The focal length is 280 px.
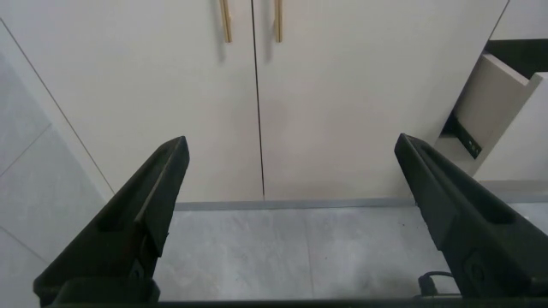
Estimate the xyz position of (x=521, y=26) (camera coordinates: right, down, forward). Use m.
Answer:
(0.407, -0.212, 0.453)

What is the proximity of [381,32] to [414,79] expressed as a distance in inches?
4.71

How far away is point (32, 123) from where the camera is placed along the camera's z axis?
1.711 ft

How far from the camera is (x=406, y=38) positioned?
45.9 cm

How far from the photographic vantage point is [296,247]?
77.0 cm

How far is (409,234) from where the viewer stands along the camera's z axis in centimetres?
79.9

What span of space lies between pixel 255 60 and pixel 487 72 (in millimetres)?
413

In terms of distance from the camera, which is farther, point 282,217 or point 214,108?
point 282,217

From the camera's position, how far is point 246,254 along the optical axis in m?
0.757

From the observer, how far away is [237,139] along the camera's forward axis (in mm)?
598

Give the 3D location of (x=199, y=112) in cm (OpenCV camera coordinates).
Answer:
(-14.5, -8.6, 54.8)

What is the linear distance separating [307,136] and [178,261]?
0.483 metres

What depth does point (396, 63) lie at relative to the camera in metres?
0.490

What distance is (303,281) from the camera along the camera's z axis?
70.8 centimetres

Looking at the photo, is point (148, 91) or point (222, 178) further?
point (222, 178)

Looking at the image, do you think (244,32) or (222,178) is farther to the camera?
(222,178)

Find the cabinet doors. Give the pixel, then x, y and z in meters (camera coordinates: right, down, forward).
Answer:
[256,94], at (-0.032, -0.116, 0.522)

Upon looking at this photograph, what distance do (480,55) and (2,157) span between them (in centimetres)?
84.8
